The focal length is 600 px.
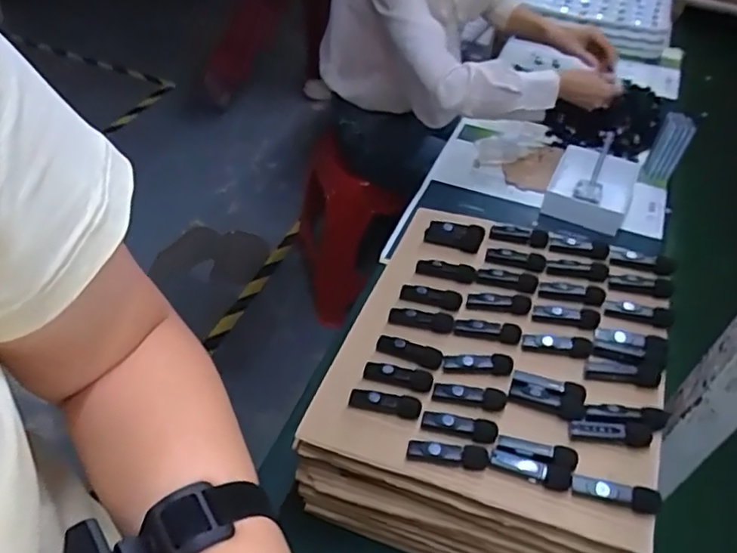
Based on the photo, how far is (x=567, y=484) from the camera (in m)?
0.482

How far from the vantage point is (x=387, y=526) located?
0.581m

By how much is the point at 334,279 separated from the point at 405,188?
369mm

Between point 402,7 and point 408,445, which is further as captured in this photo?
point 402,7

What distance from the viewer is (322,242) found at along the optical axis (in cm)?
171.5

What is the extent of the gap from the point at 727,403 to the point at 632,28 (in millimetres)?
1092

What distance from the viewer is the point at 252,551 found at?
28.5 centimetres

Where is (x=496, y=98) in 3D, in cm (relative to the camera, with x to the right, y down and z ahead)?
(21.1, -29.2, 98.8)

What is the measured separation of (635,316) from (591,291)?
1.96 inches

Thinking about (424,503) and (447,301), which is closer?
(424,503)

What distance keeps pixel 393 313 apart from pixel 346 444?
148mm

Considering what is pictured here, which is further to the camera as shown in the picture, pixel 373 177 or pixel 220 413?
pixel 373 177

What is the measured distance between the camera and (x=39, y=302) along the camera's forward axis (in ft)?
0.844

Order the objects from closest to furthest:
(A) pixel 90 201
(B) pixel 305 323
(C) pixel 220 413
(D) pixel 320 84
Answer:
(A) pixel 90 201 → (C) pixel 220 413 → (B) pixel 305 323 → (D) pixel 320 84

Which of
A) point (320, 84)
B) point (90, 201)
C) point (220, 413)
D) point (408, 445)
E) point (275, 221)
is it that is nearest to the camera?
point (90, 201)

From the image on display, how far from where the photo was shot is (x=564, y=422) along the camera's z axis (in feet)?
1.721

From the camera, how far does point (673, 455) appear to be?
1.752 feet

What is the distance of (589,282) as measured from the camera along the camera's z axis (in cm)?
63.8

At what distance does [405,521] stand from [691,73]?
1226 millimetres

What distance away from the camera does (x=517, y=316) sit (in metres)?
0.613

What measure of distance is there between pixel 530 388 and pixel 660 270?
21.8 centimetres

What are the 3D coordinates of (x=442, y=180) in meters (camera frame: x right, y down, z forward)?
(0.132, -0.171, 1.078)

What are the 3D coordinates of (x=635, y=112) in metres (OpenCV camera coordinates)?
(0.527, -0.323, 1.186)
